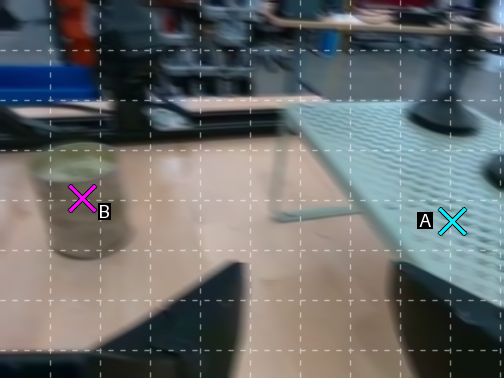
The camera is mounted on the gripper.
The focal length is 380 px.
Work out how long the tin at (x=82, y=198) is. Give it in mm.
114 millimeters

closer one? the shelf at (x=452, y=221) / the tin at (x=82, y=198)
the shelf

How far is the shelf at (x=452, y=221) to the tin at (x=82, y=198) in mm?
296 millimeters

